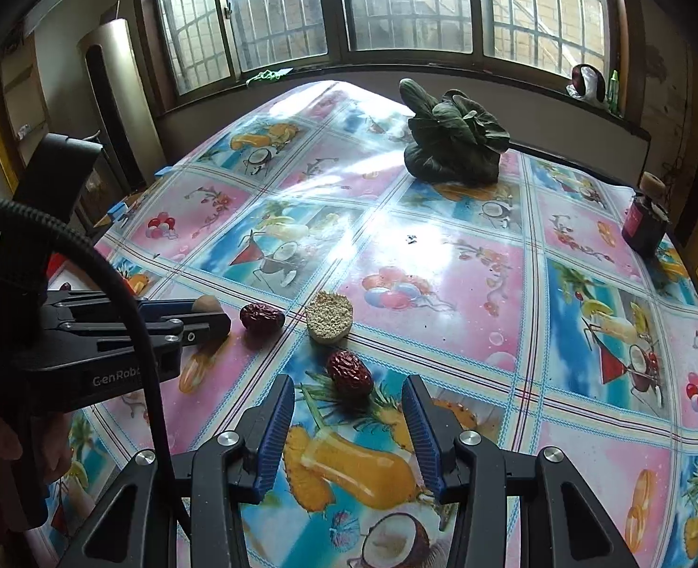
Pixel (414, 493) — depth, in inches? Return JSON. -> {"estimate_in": 4.2}
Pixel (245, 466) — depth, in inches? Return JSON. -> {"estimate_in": 2.5}
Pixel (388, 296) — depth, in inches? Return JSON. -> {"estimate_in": 7.6}
